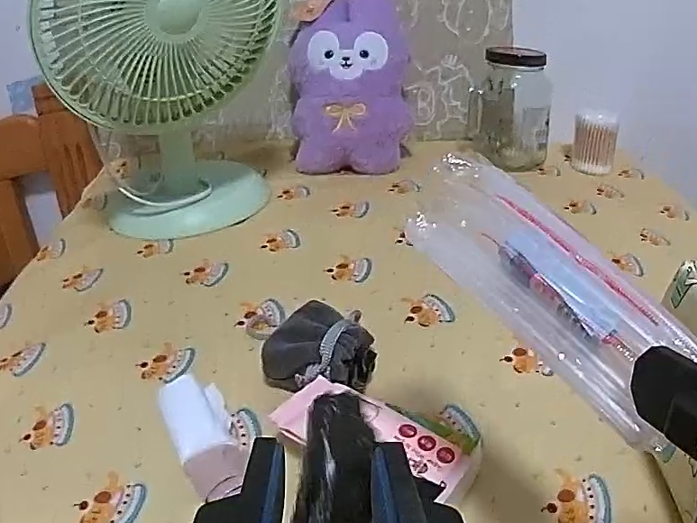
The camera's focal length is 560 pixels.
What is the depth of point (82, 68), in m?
0.37
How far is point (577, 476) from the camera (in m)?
0.25
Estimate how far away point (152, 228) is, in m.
0.51
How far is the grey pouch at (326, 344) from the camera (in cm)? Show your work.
Physical size ≈ 6.2 cm
Edge pixels: (262, 346), (372, 344)
Apparent size = √((372 - 262)² + (346 - 344)²) = 110 px
Distance from the camera = focal length · physical size / apparent size = 560 · 6.2 / 110 = 31.6 cm
